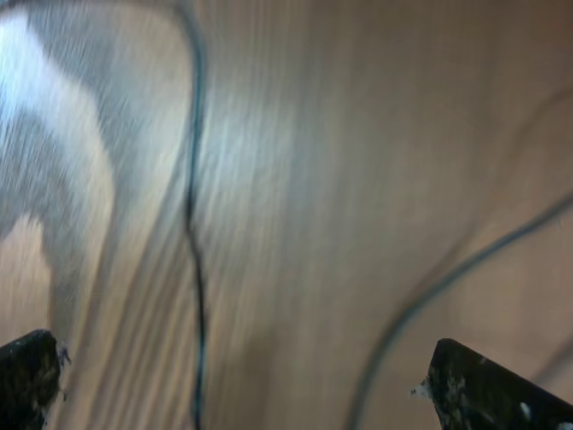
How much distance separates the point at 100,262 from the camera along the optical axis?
7.08 inches

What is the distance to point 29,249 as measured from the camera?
0.171m

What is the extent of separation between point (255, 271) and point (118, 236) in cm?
7.0

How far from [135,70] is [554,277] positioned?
273mm

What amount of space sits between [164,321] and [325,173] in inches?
4.45

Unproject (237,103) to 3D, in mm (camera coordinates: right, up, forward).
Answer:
(-26, 58, 201)

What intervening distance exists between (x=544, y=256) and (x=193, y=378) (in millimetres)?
222

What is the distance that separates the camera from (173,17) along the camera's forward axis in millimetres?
192

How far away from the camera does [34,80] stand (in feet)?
0.567

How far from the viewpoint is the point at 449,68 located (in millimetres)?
238

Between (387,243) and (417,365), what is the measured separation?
7.2 cm

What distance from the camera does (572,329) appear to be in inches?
10.25

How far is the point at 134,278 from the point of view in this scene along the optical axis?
0.184 meters

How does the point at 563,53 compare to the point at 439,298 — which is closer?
the point at 439,298

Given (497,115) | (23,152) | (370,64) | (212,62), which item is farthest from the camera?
(497,115)

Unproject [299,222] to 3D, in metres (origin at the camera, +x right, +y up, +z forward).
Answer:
(0.006, -0.004, 0.209)

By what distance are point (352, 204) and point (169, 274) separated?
0.342 ft

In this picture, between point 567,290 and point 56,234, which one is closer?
point 56,234

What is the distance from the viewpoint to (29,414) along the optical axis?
0.079 metres

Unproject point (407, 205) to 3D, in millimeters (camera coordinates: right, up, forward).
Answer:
(67, 5, 228)

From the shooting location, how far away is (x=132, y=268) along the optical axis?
18.4cm

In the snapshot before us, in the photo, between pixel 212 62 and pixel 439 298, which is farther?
pixel 439 298

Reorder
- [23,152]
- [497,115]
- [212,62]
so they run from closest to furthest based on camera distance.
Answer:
[23,152]
[212,62]
[497,115]
